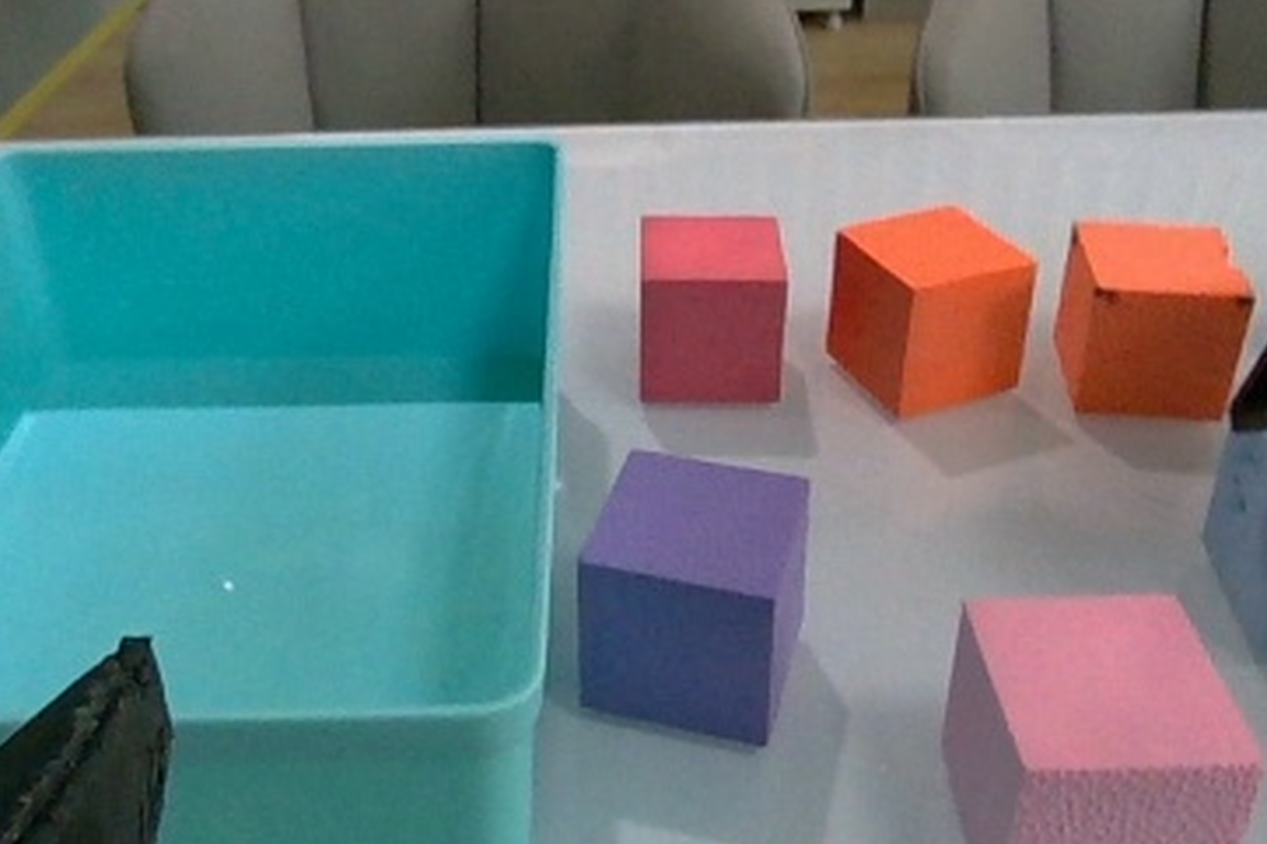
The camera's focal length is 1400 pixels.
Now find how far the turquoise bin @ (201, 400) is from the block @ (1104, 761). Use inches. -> 15.6in
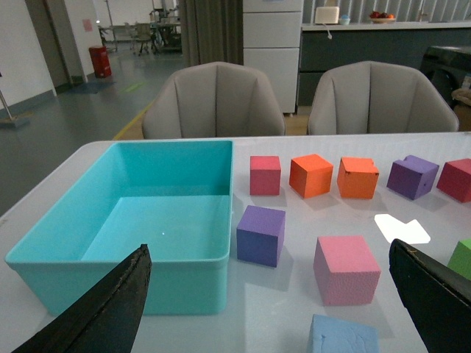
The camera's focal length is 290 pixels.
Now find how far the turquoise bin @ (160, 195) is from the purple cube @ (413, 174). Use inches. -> 19.1in
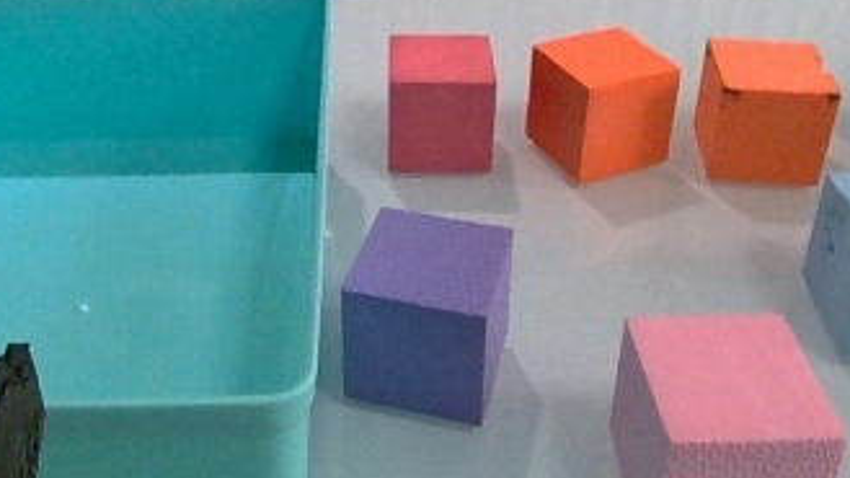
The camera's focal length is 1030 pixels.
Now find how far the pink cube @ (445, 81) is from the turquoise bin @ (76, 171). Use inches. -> 8.6in
